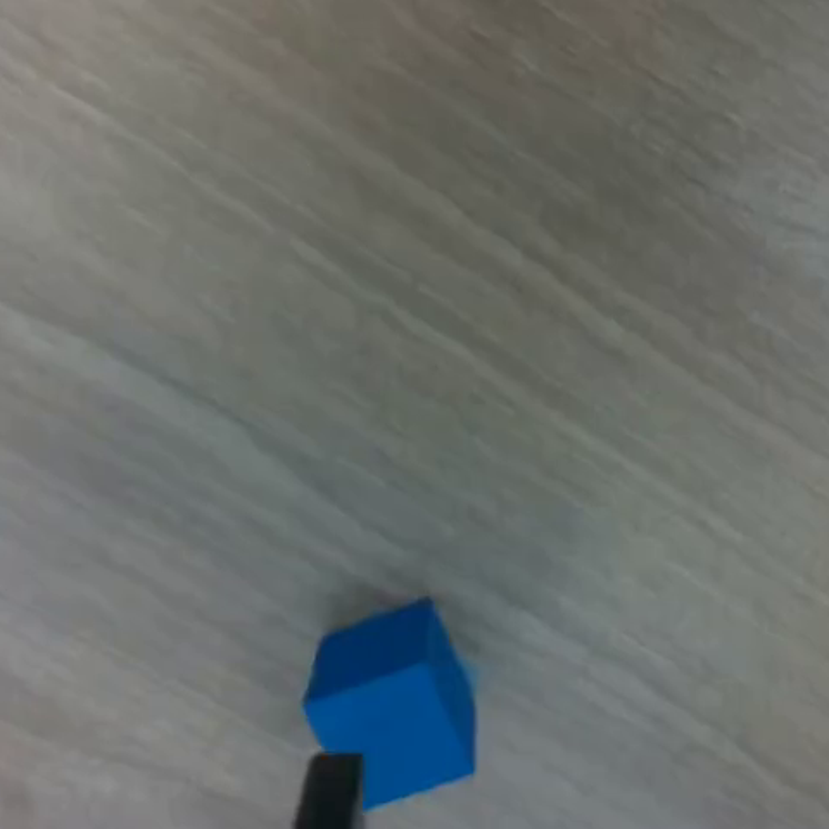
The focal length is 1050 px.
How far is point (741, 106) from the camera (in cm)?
18.8
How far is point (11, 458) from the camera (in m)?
0.211
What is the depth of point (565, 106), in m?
0.188
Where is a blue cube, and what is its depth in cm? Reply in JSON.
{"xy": [389, 695], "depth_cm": 19.6}
